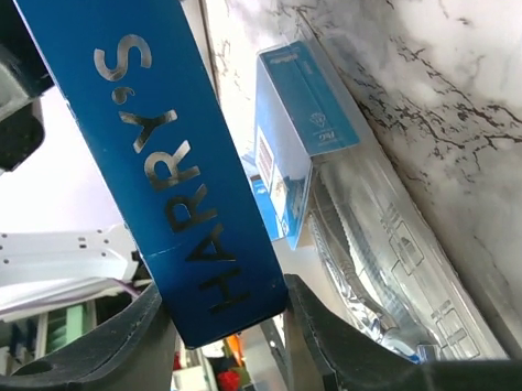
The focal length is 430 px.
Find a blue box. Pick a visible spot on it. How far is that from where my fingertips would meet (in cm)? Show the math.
Where the fingertips would meet: at (232, 283), depth ≈ 14.9 cm
Blue box: at (110, 31), depth ≈ 10.6 cm
Forward = object depth - fingertip depth = 10.6 - 14.9 = -4.3 cm
Right of the fingertips ≈ -2.8 cm
Down from the fingertips ≈ -6.8 cm
Distance = √(forward² + right² + down²) = √((-4.3)² + (-2.8)² + (-6.8)²) = 8.5 cm
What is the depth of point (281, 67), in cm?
19.7
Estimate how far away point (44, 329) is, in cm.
279.7
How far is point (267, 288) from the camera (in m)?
0.130
